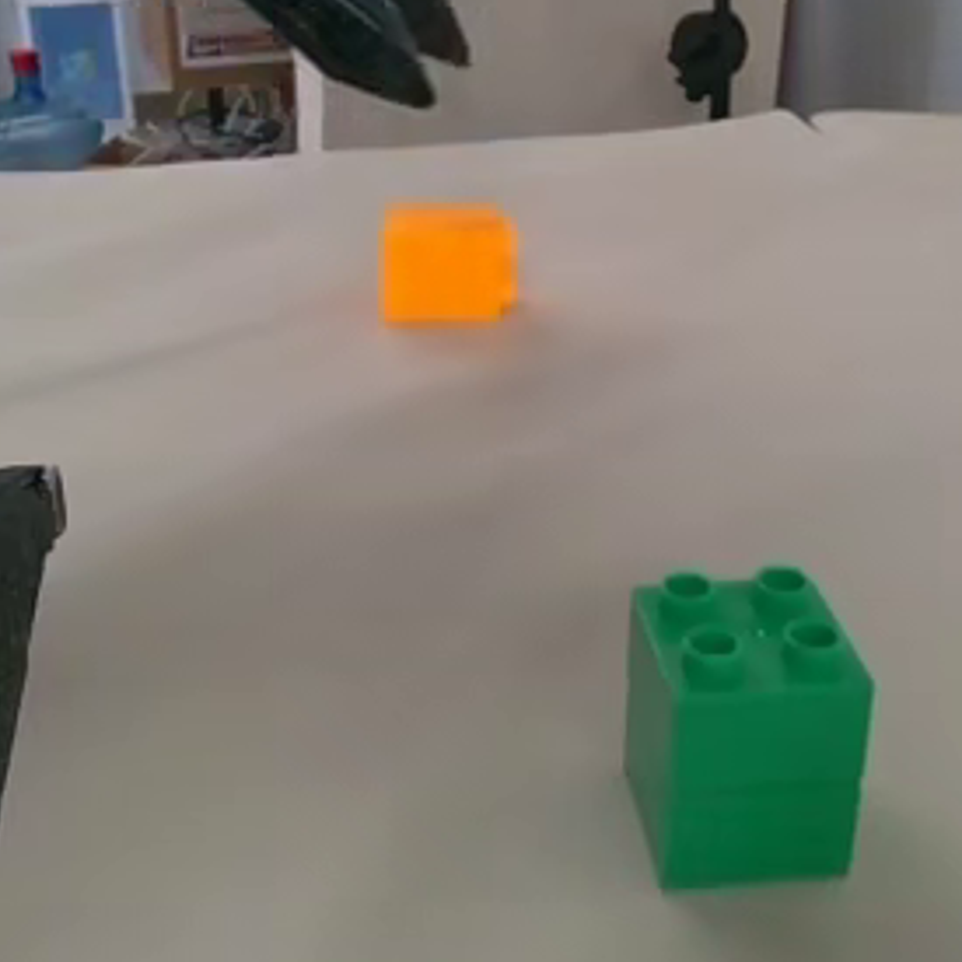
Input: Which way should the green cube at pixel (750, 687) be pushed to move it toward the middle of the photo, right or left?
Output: left
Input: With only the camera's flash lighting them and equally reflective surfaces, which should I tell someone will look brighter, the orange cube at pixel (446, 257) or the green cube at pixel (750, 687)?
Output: the green cube
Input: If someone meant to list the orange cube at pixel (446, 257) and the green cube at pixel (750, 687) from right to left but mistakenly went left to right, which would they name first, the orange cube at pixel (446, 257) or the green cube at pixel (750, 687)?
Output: the orange cube
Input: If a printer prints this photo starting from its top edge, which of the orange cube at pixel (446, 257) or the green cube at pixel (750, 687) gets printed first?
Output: the orange cube
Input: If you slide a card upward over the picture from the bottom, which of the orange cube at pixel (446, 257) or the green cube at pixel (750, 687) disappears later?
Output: the orange cube
